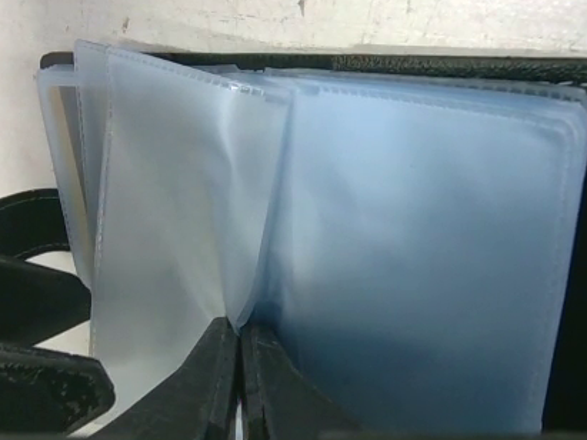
Pixel column 94, row 100 and pixel column 440, row 77 differ in depth, and the closer of them is pixel column 440, row 77.
Between pixel column 74, row 163 and pixel column 266, row 347, the greater distance from the camera belongs to pixel column 74, row 163.
Behind pixel column 462, row 152, at a greater camera distance, sits pixel column 294, row 275, by 28 millimeters.
Pixel column 394, row 405 is at a depth of 116 millimeters.
